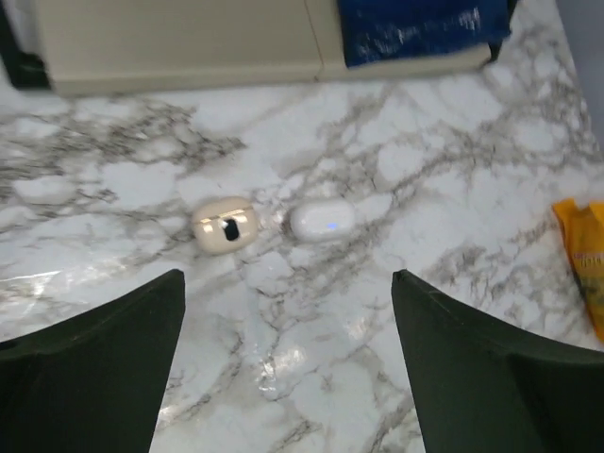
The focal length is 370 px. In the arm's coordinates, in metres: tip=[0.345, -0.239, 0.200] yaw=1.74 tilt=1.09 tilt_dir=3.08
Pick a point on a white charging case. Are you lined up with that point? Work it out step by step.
White charging case: at (319, 221)
Spot straight below the gripper: (212, 286)
Offset right in the image ~ 0.093 m
Offset up in the image ~ 0.060 m
Image right, in the arm's axes = (cos(yaw), sin(yaw)) = (cos(1.74), sin(1.74)) = (-0.168, 0.986)
Image up, in the arm's axes = (-sin(yaw), cos(yaw)) = (-0.986, -0.168)
Move = offset right * image right + offset up * image up = 0.093 * (-0.168, 0.986) + 0.060 * (-0.986, -0.168) = (-0.075, 0.082) m
Goal = tip + move = (0.345, -0.239) + (-0.075, 0.082) = (0.270, -0.157) m
Distance to move = sqrt((-0.075)**2 + 0.082**2) = 0.111 m
Lined up (within 0.02 m)? 0.111 >= 0.02, so no
